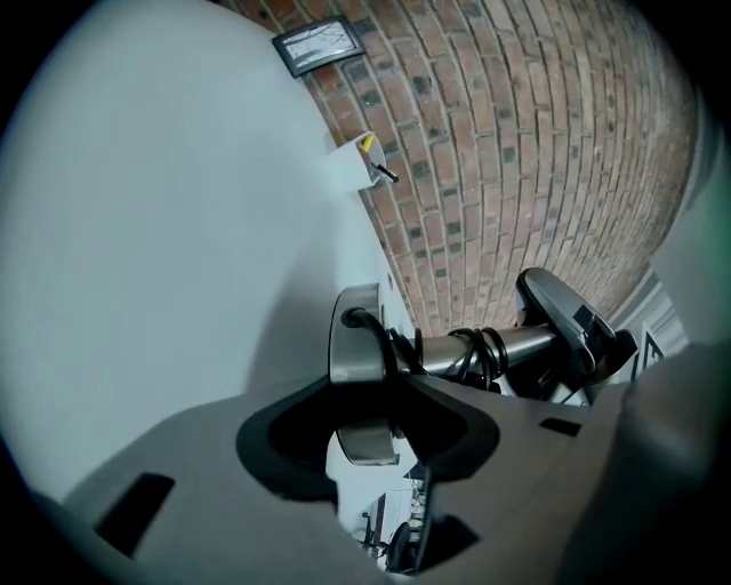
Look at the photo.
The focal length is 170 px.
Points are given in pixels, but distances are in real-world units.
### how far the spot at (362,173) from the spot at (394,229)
~0.240 metres

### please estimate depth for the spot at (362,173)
~0.280 metres

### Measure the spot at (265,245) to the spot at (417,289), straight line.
~0.632 metres

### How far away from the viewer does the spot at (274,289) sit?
~0.142 metres

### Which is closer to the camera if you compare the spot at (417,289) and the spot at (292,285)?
The spot at (292,285)

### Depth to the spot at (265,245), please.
~0.138 metres

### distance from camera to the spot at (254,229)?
~0.128 metres

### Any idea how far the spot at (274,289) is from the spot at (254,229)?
~0.056 metres

